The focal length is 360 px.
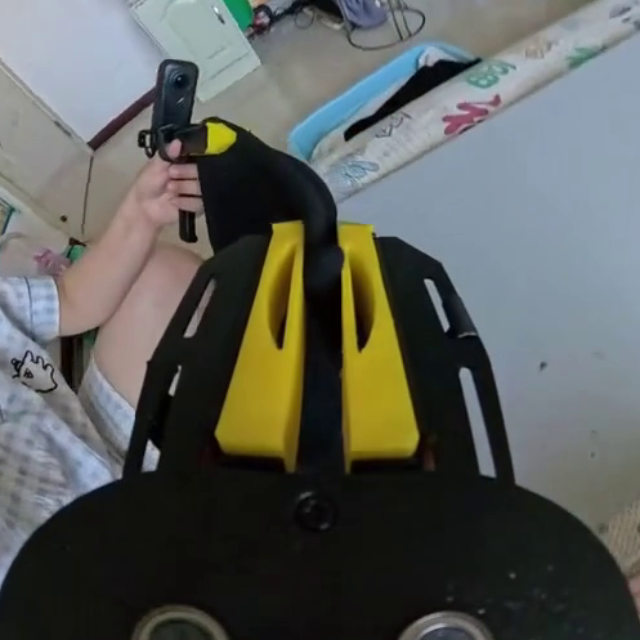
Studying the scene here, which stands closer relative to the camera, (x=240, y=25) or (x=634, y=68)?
(x=634, y=68)

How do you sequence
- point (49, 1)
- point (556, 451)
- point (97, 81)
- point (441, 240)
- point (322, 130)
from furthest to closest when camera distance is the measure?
1. point (97, 81)
2. point (49, 1)
3. point (322, 130)
4. point (441, 240)
5. point (556, 451)

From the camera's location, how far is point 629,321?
1.053ft

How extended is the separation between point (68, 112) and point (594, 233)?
11.065 feet

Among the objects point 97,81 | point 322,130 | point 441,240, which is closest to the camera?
point 441,240

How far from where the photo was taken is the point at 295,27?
2.050 meters

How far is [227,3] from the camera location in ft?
5.468

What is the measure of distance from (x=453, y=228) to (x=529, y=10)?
192.6cm

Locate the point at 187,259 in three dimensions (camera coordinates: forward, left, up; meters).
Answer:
(0.658, 0.252, 0.108)

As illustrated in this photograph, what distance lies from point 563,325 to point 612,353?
64mm

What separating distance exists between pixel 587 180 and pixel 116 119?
10.737 feet

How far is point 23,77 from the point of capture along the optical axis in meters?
1.781

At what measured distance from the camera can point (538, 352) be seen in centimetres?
35.2

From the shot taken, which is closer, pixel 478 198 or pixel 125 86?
pixel 478 198

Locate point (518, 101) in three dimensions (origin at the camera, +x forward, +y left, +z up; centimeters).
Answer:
(48.2, -33.9, 35.1)

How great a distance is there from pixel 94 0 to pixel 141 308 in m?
2.686

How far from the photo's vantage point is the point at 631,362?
0.307 m

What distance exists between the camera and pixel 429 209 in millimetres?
458

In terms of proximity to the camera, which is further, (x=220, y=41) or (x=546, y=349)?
(x=220, y=41)

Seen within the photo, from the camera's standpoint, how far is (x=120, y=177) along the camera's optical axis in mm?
2180

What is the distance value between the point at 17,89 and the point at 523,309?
10.673ft

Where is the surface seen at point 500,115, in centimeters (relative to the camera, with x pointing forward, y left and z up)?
(47.7, -29.3, 31.4)

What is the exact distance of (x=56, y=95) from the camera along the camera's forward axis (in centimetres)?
204.2
